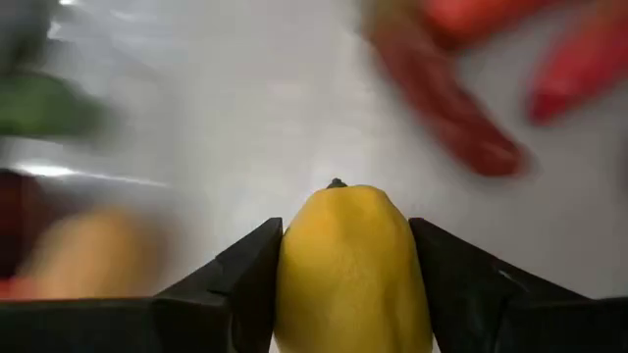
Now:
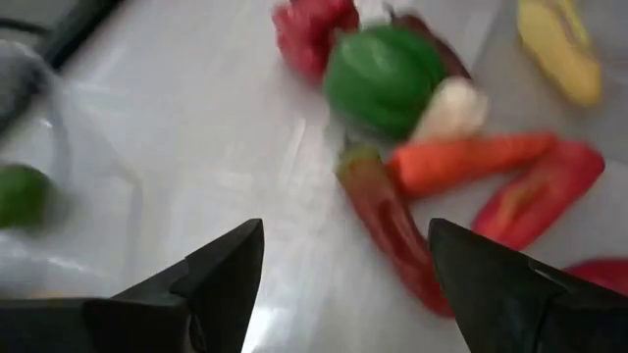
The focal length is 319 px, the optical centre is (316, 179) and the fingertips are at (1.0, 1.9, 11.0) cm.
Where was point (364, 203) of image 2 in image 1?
[394, 60]
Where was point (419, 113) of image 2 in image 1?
out of view
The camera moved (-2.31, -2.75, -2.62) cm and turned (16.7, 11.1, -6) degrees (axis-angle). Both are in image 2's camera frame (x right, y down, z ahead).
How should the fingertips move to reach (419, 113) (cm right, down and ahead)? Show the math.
Same point in image 1: out of view, so can't triangulate
Depth: about 23.0 cm
Right of the camera = (x - centre x) * depth / focal length = (419 - 316) * 23.0 / 319 = 7.4 cm
Down from the camera = (y - centre y) * depth / focal length = (113 - 179) * 23.0 / 319 = -4.8 cm
From the fingertips = (right, down, depth) - fingertips = (7.4, -4.8, 23.0) - (1.0, 1.9, 11.0) = (6.4, -6.7, 12.0) cm
If I closed now, would that point be between the fingertips? no
